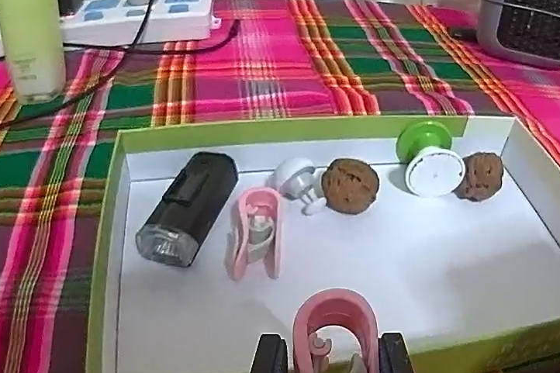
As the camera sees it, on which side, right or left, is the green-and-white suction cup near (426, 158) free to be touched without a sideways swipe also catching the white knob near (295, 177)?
right
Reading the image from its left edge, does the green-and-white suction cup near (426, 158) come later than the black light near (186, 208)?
yes
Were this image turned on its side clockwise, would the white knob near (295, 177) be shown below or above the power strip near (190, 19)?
below
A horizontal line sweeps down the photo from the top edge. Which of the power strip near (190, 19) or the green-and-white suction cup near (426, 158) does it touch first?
the power strip
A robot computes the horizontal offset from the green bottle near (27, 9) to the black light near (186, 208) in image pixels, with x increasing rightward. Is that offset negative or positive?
positive
